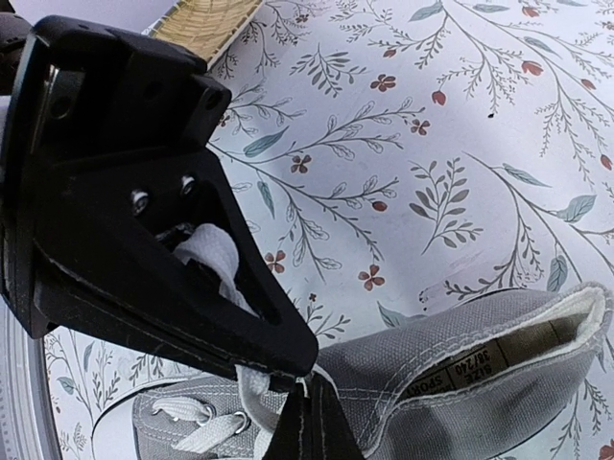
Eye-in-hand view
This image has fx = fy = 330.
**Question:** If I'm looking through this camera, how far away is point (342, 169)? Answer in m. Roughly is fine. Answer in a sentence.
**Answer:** Measured from the camera, point (342, 169) is 0.19 m away.

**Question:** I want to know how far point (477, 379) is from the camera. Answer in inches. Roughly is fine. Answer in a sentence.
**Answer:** The distance from the camera to point (477, 379) is 4 in.

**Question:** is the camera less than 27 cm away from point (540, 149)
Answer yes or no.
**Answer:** Yes

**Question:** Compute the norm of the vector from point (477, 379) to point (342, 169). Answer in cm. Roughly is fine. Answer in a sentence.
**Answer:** The distance separating point (477, 379) and point (342, 169) is roughly 13 cm.

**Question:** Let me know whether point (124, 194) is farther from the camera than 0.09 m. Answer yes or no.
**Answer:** No

